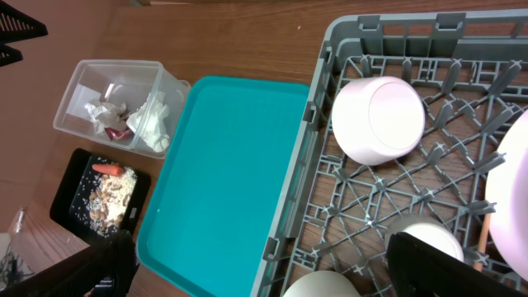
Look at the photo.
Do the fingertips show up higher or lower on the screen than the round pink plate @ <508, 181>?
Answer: Lower
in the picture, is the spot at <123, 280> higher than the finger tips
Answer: No
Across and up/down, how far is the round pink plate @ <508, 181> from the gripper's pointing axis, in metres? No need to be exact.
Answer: Right 0.28 metres, down 0.09 metres
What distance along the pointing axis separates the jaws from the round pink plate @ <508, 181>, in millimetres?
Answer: ~185 millimetres
